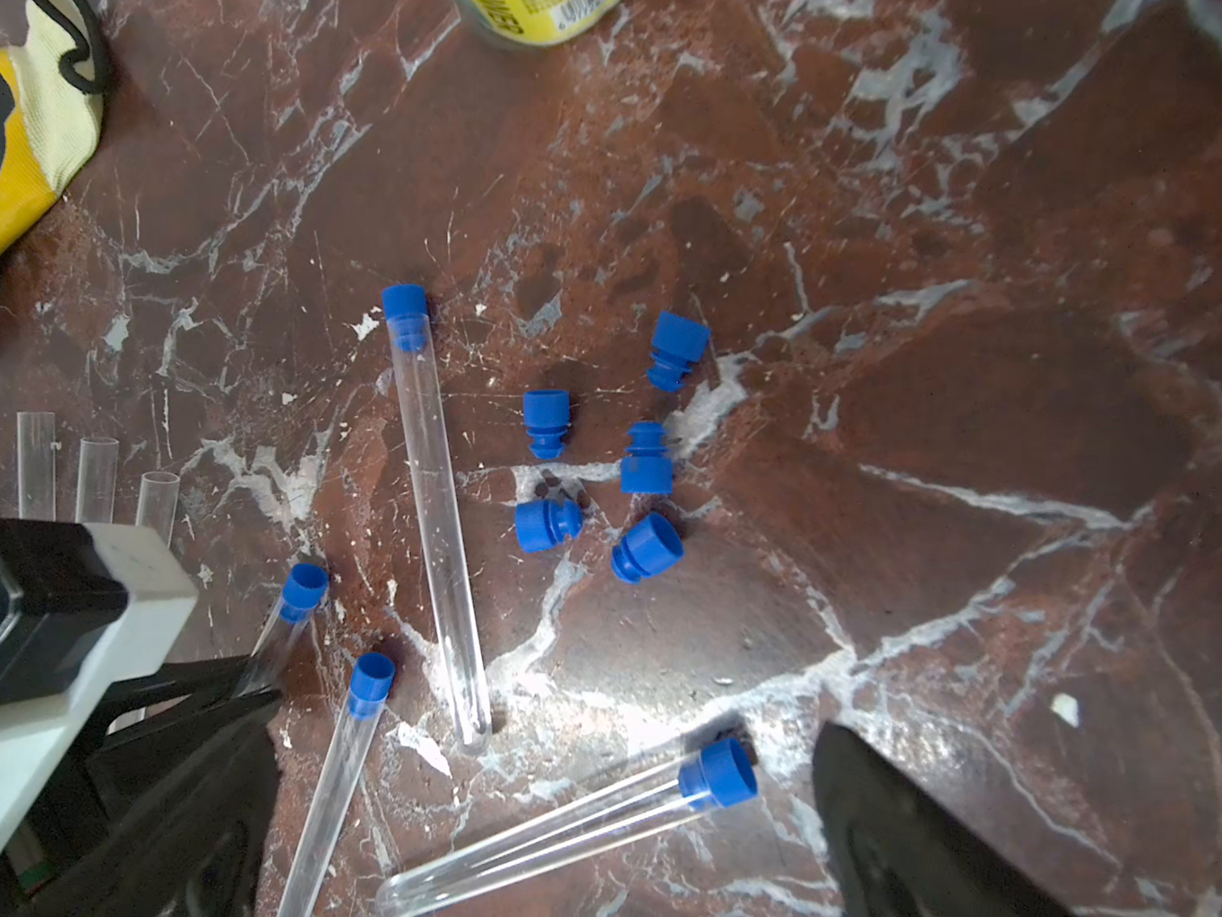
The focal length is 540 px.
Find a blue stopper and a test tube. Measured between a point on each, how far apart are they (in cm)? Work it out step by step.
Blue stopper: at (651, 549), depth ≈ 16.3 cm
Test tube: at (404, 304), depth ≈ 19.6 cm
Offset in the image plane ≈ 11.2 cm
Depth offset = 19.6 − 16.3 = 3.3 cm
Straight-line distance = √(offset in the image plane² + depth offset²) = √(11.2² + 3.3²) = 11.7 cm
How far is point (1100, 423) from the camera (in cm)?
13.4
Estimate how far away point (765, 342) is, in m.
0.163
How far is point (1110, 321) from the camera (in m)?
0.133
